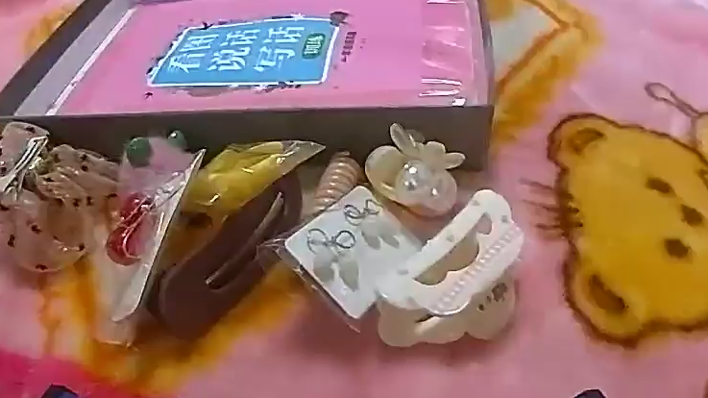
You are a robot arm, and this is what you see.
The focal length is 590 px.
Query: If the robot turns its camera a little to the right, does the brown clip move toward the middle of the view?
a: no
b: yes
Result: a
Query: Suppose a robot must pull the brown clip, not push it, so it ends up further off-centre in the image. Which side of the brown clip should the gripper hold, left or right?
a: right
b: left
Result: b
